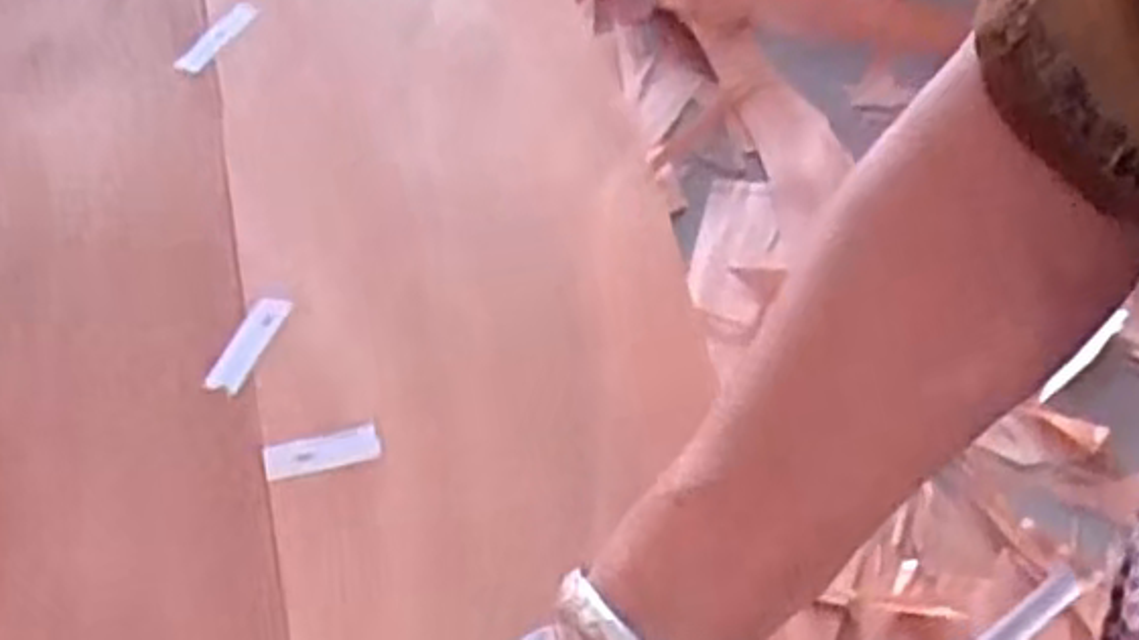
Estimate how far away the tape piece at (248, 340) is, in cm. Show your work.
Opposite edges: (278, 297), (218, 390)
True size ≈ 4.2 cm
Size in pixels = √((278 - 218)² + (390 - 297)²) = 111 px
Focal length ≈ 1310 px
Depth = focal length × true size / size in pixels = 1310 × 4.2 / 111 = 49.6 cm
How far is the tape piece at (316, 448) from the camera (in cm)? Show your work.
Opposite edges: (263, 465), (380, 438)
True size ≈ 4.3 cm
Size in pixels = √((380 - 263)² + (465 - 438)²) = 120 px
Depth = focal length × true size / size in pixels = 1310 × 4.3 / 120 = 46.9 cm
